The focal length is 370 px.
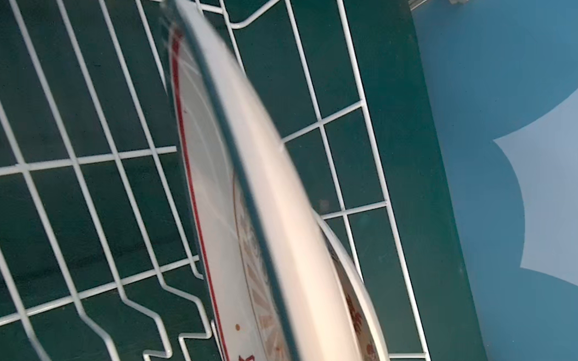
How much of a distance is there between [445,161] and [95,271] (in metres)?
0.526

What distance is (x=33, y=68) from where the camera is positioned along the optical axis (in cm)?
27.8

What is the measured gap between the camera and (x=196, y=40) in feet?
0.306

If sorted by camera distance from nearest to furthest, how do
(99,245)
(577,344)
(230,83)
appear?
(230,83), (99,245), (577,344)

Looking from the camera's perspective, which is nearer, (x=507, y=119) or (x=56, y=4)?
(x=56, y=4)

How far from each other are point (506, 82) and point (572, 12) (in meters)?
0.110

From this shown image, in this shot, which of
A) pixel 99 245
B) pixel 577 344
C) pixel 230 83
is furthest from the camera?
pixel 577 344

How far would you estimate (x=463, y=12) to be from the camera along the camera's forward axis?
1.801ft

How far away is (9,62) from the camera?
0.895 ft

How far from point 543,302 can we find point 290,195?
2.116ft

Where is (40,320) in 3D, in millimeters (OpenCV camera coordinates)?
(-149, 83, 257)

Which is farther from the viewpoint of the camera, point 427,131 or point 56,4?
point 427,131

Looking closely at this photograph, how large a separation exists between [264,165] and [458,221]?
0.621m

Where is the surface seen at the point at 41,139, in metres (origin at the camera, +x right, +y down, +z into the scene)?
(-0.147, -0.021, 0.272)

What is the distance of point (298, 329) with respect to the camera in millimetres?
64

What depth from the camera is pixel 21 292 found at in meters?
0.254

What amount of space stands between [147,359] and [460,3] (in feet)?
1.910

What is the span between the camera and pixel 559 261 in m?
0.499

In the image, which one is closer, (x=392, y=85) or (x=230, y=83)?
(x=230, y=83)

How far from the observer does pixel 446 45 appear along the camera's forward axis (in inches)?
22.74

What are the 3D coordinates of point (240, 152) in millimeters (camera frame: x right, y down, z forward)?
(-9, -5, 76)

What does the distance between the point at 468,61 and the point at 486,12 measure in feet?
0.213

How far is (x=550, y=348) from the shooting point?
1.729 feet
